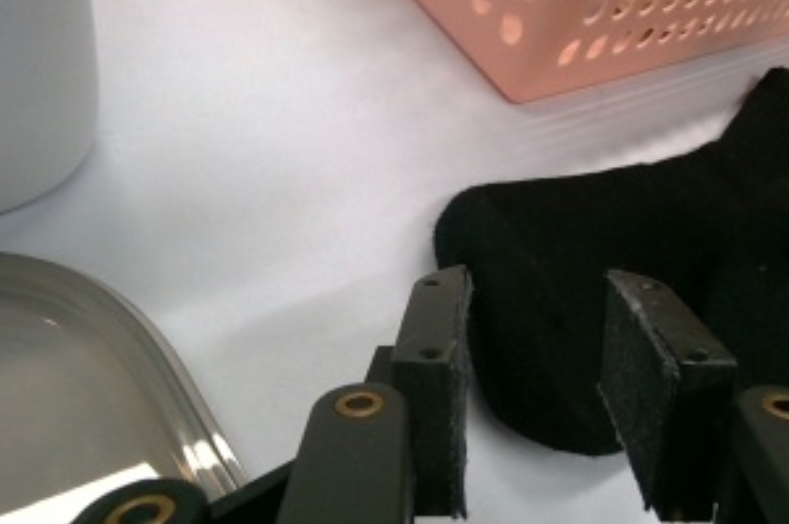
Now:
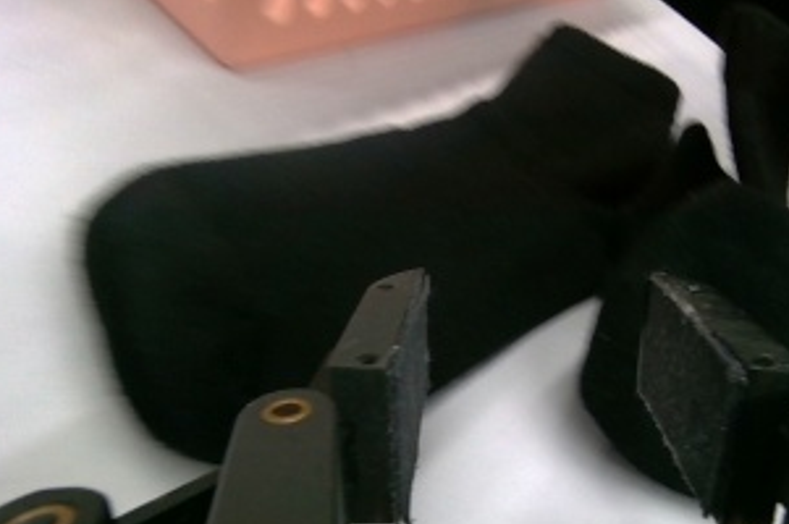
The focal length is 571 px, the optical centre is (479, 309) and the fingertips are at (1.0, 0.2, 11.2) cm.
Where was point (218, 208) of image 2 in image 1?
[524, 229]
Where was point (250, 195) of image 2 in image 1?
[544, 219]
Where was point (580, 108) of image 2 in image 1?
out of view
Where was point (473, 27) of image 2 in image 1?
[698, 69]
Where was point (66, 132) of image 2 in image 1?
[399, 154]
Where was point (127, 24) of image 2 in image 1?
[435, 61]
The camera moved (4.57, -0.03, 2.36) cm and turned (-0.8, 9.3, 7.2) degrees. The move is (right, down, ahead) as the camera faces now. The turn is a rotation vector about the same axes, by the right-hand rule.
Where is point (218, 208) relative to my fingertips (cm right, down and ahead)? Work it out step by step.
Match in image 1: (524, 229)
Lens distortion: small
Corrected for the turn = (524, 229) rotated by (0.8, -9.3, -7.2) degrees = (420, 222)
Disparity in x = 420 - 218 = 202 px
Pixels from centre = 420 - 479 = -59 px
Depth = (focal length × move right - pixels from centre × move ahead) / disparity = (571 × 4.57 - (-59) × 2.36) / 202 = (2609.47 - (-139.24)) / 202 = 2748.71 / 202 = 13.6 cm
Right of the camera = (x - centre x) × depth / focal length = (218 - 479) × 13.6 / 571 = -6.2 cm
Down from the camera = (y - centre y) × depth / focal length = (208 - 309) × 13.6 / 571 = -2.4 cm
From the fingertips = (right, down, depth) - fingertips = (-6.2, -2.4, 13.6) - (1.0, 0.2, 11.2) = (-7.2, -2.6, 2.4) cm
Between the fingers? no
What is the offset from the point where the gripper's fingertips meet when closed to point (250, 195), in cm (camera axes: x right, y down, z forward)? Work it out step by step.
Match in image 1: (544, 219)
Lens distortion: small
Corrected for the turn = (544, 219) rotated by (0.8, -9.3, -7.2) degrees = (439, 210)
Disparity in x = 439 - 250 = 189 px
Pixels from centre = 439 - 479 = -40 px
Depth = (focal length × move right - pixels from centre × move ahead) / disparity = (571 × 4.57 - (-40) × 2.36) / 189 = (2609.47 - (-94.4)) / 189 = 2703.87 / 189 = 14.3 cm
Right of the camera = (x - centre x) × depth / focal length = (250 - 479) × 14.3 / 571 = -5.7 cm
Down from the camera = (y - centre y) × depth / focal length = (195 - 309) × 14.3 / 571 = -2.9 cm
From the fingertips = (right, down, depth) - fingertips = (-5.7, -2.9, 14.3) - (1.0, 0.2, 11.2) = (-6.7, -3.1, 3.1) cm
Between the fingers? no
